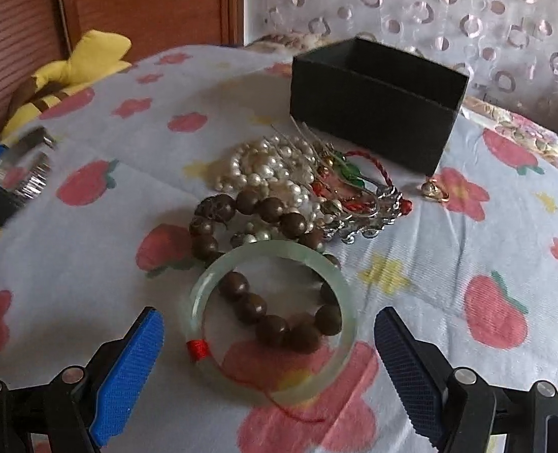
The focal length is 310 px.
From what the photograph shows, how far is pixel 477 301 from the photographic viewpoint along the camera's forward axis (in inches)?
5.59

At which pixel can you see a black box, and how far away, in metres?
(378, 101), 0.197 metres

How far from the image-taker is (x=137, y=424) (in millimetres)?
97

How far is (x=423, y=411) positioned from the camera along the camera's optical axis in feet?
0.219

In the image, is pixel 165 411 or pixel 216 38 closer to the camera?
pixel 165 411

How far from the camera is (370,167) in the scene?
0.213 meters

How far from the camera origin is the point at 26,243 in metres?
0.152

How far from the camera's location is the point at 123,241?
15.9 centimetres

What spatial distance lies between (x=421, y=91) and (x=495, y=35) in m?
1.813

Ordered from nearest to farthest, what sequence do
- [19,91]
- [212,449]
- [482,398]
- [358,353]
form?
[482,398], [212,449], [358,353], [19,91]

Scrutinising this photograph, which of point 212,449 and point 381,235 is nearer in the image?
point 212,449

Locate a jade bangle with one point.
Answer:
[271, 319]

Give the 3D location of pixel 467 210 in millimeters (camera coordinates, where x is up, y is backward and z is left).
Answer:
(12, -190, -132)

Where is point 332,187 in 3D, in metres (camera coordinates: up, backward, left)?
(0.024, -0.190, -0.033)

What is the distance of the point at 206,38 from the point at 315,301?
1265 mm

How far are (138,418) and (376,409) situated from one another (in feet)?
0.317

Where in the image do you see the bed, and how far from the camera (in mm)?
(423, 294), 145 mm

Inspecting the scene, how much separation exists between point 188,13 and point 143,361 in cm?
120.9

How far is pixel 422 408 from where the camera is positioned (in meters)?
0.068

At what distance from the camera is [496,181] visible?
217 millimetres
